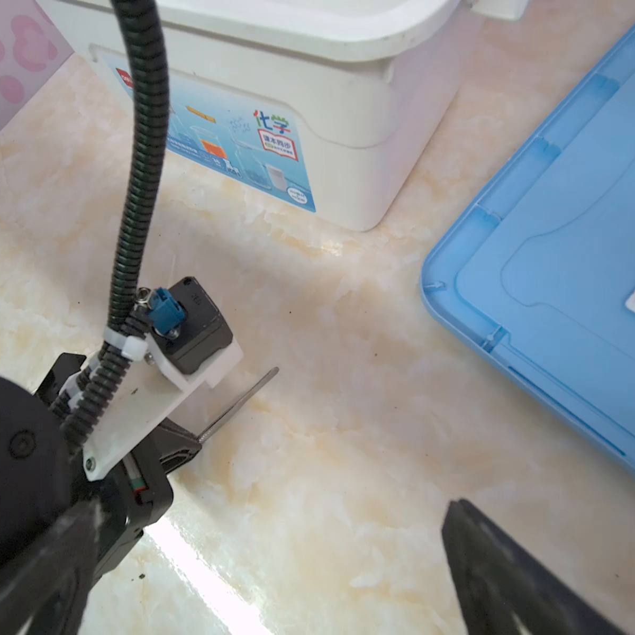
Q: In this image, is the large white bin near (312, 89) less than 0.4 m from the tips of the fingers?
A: yes
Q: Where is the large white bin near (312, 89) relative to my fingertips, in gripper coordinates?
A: right: 0.025 m / up: 0.104 m / forward: 0.152 m
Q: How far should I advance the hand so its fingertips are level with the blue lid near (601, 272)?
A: 0.165 m
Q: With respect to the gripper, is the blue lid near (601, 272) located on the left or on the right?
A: right
